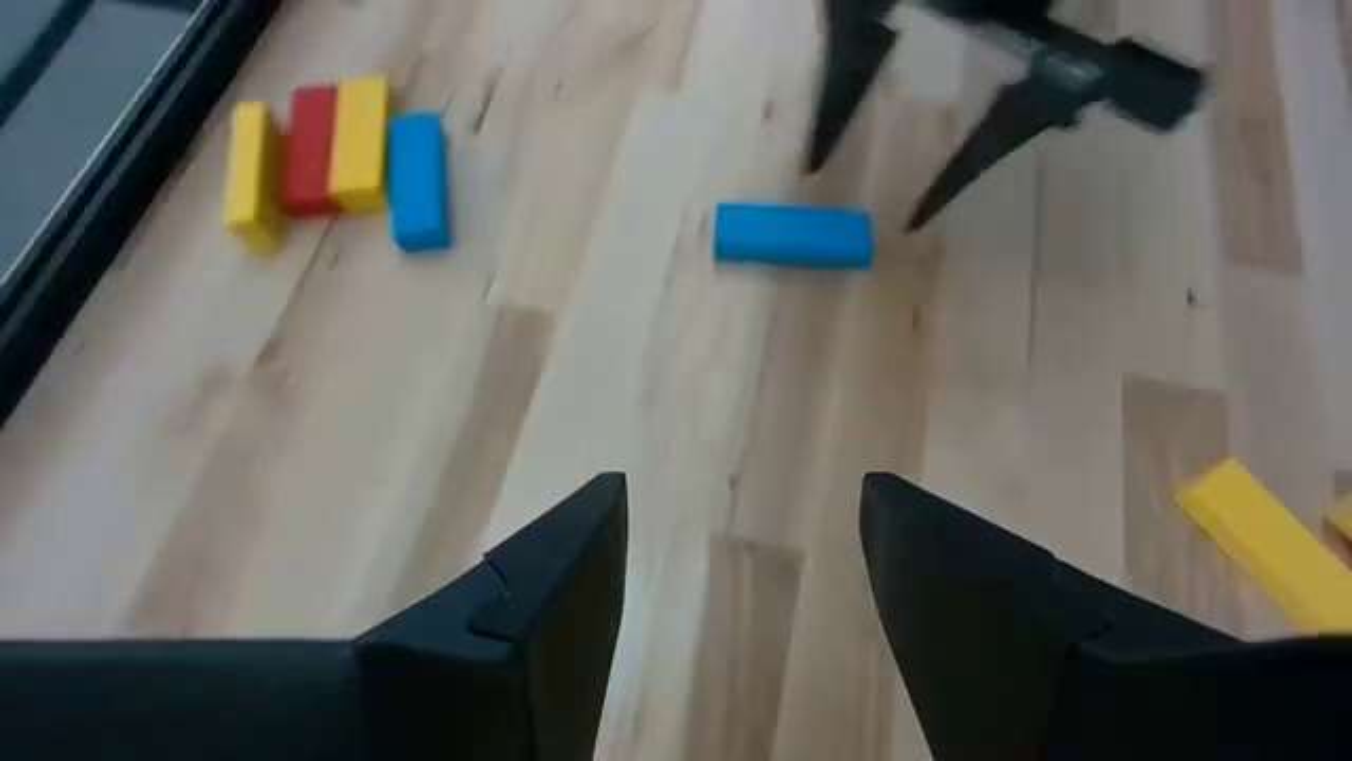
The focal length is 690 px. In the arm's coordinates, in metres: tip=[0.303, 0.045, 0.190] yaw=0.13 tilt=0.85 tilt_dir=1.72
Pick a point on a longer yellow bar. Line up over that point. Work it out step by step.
Longer yellow bar: pixel (256, 140)
Spot straight below the gripper: (723, 657)
Error right in the image ~ -0.224 m
Error up in the image ~ 0.232 m
Image right, in the arm's axes = (cos(yaw), sin(yaw)) = (cos(0.13), sin(0.13)) = (0.992, 0.130)
Image up, in the arm's axes = (-sin(yaw), cos(yaw)) = (-0.130, 0.992)
Move = error right * image right + error up * image up = -0.224 * (0.992, 0.130) + 0.232 * (-0.130, 0.992) = (-0.252, 0.201) m
Goal = tip + move = (0.303, 0.045) + (-0.252, 0.201) = (0.051, 0.246) m
Length of the move = sqrt((-0.252)**2 + 0.201**2) = 0.322 m
Lined up before moving (within 0.02 m)? 0.322 >= 0.02, so no
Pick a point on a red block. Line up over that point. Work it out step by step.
Red block: pixel (307, 201)
Spot straight below the gripper: (723, 657)
Error right in the image ~ -0.202 m
Error up in the image ~ 0.208 m
Image right, in the arm's axes = (cos(yaw), sin(yaw)) = (cos(0.13), sin(0.13)) = (0.992, 0.130)
Image up, in the arm's axes = (-sin(yaw), cos(yaw)) = (-0.130, 0.992)
Move = error right * image right + error up * image up = -0.202 * (0.992, 0.130) + 0.208 * (-0.130, 0.992) = (-0.227, 0.180) m
Goal = tip + move = (0.303, 0.045) + (-0.227, 0.180) = (0.076, 0.225) m
Length of the move = sqrt((-0.227)**2 + 0.180**2) = 0.290 m
Lined up before moving (within 0.02 m)? 0.290 >= 0.02, so no
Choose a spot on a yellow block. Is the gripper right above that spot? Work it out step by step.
Yellow block: pixel (1260, 535)
Spot straight below the gripper: (723, 657)
Error right in the image ~ 0.216 m
Error up in the image ~ 0.041 m
Image right, in the arm's axes = (cos(yaw), sin(yaw)) = (cos(0.13), sin(0.13)) = (0.992, 0.130)
Image up, in the arm's axes = (-sin(yaw), cos(yaw)) = (-0.130, 0.992)
Move = error right * image right + error up * image up = 0.216 * (0.992, 0.130) + 0.041 * (-0.130, 0.992) = (0.209, 0.069) m
Goal = tip + move = (0.303, 0.045) + (0.209, 0.069) = (0.512, 0.114) m
Length of the move = sqrt(0.209**2 + 0.069**2) = 0.220 m
Lined up (within 0.02 m)? 0.220 >= 0.02, so no
